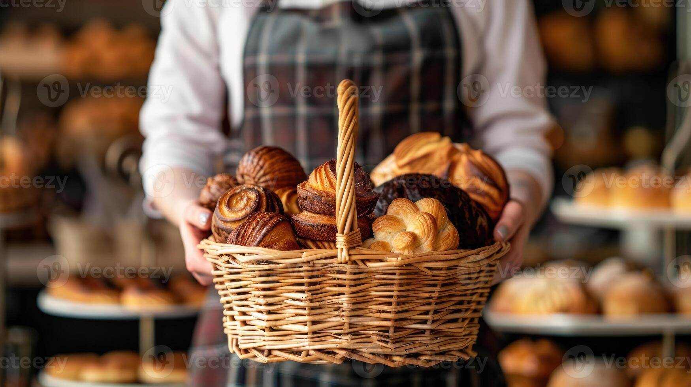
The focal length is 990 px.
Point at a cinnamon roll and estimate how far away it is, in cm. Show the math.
Pixel: (326, 190)
Edge pixels: (297, 190), (378, 194)
Apparent size = sqrt((378 - 297)^2 + (194 - 190)^2) = 81 px
Real size ≈ 9.9 cm
Depth = focal length * real size / apparent size = 990 * 9.9 / 81 = 121.0 cm
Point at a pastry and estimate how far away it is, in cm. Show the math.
Pixel: (450, 200)
Edge pixels: (388, 181), (492, 229)
Apparent size = sqrt((492 - 388)^2 + (229 - 181)^2) = 115 px
Real size ≈ 14.8 cm
Depth = focal length * real size / apparent size = 990 * 14.8 / 115 = 127.4 cm
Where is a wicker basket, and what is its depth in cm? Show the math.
Pixel: (350, 290)
Edge pixels: (213, 281), (485, 295)
Apparent size = sqrt((485 - 213)^2 + (295 - 281)^2) = 272 px
Real size ≈ 32.5 cm
Depth = focal length * real size / apparent size = 990 * 32.5 / 272 = 118.3 cm
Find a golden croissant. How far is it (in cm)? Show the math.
Pixel: (413, 228)
Edge pixels: (372, 231), (454, 226)
Apparent size = sqrt((454 - 372)^2 + (231 - 226)^2) = 82 px
Real size ≈ 10.0 cm
Depth = focal length * real size / apparent size = 990 * 10.0 / 82 = 120.7 cm
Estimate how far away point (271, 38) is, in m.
1.689
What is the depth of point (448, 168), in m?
1.383
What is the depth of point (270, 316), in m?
1.193
